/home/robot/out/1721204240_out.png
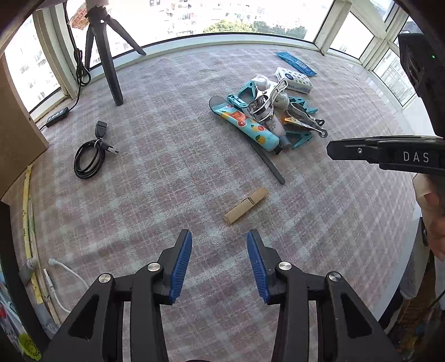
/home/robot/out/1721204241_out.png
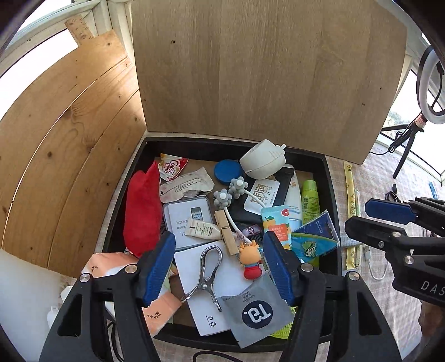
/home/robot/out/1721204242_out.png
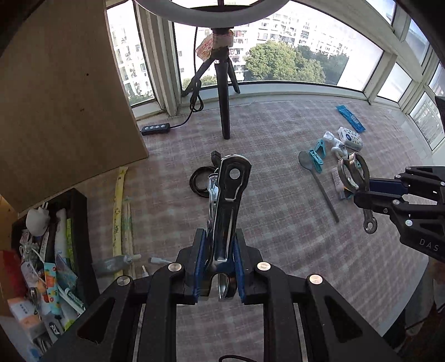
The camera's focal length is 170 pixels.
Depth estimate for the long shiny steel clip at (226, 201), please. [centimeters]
10.5

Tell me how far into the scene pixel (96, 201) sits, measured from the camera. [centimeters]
28.6

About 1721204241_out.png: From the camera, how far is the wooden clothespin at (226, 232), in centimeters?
21.0

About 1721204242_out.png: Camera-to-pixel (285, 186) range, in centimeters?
30.8

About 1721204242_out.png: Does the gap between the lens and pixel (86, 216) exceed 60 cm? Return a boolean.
False

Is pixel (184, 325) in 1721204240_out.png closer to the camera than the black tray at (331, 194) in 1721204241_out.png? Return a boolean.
True

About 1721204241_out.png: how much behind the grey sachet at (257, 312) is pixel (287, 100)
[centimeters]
10.4

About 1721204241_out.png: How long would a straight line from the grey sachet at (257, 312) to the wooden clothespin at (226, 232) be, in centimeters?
11.1

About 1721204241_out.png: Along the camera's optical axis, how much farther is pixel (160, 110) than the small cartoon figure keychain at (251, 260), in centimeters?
13.7

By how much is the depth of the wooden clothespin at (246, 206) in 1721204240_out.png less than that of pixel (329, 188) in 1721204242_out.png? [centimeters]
12.1

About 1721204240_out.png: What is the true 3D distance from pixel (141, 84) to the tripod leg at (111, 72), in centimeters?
7.5

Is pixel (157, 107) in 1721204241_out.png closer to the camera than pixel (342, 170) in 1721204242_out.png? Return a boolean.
False

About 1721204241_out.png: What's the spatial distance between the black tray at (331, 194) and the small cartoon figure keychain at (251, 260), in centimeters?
17.2

